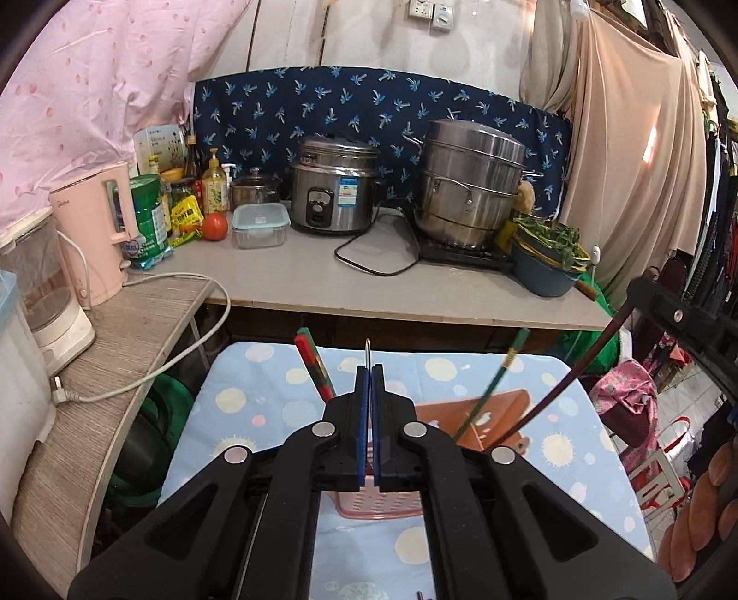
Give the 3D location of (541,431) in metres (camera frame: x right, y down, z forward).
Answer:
(0.266, 0.205, 0.346)

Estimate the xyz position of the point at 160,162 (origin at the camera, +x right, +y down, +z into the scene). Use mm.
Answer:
(-680, -444, 655)

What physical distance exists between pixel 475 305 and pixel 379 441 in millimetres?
549

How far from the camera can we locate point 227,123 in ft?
2.582

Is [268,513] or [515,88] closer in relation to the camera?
[268,513]

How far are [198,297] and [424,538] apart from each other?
1.612ft

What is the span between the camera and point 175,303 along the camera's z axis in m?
0.402

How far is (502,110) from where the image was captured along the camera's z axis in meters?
0.777

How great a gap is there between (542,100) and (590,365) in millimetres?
1024

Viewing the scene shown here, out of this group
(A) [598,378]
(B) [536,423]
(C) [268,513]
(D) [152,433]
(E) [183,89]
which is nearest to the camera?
(C) [268,513]

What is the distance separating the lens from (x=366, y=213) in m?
0.775

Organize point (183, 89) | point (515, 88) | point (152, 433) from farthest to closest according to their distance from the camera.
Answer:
point (515, 88), point (183, 89), point (152, 433)

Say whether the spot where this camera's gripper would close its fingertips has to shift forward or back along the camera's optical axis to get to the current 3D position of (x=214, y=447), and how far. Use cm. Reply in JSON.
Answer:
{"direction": "forward", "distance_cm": 15.4}

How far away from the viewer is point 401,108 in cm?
78.7

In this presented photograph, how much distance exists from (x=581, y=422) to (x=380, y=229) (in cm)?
73.9

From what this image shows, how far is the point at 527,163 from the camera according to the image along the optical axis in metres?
0.847

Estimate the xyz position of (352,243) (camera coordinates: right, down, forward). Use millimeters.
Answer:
(-47, -147, 742)

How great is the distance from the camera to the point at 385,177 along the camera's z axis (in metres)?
0.963

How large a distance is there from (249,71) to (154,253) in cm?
70.5

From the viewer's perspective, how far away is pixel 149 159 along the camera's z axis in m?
0.519

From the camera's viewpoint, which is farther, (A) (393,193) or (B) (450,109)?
(A) (393,193)

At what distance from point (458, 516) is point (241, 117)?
1.113 m

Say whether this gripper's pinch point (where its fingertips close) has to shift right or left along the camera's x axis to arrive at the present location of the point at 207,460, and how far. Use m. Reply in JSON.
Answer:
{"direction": "left", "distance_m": 0.201}

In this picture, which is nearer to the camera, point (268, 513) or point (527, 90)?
point (268, 513)

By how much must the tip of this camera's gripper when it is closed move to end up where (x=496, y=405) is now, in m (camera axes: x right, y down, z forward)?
(0.125, 0.069, 0.116)

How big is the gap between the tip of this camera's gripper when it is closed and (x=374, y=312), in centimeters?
38.3

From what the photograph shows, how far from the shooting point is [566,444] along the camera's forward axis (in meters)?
0.322
